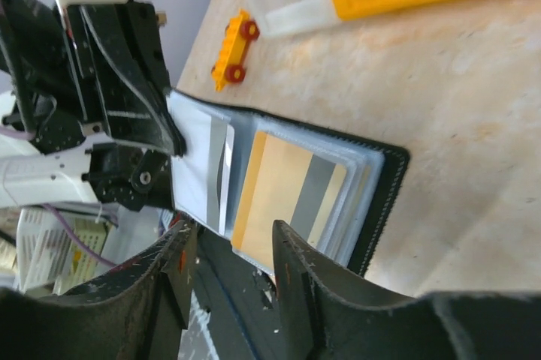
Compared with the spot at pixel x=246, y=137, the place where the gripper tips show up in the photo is lower.
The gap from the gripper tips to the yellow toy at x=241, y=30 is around 38.8 cm.
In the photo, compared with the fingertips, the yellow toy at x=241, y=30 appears higher.
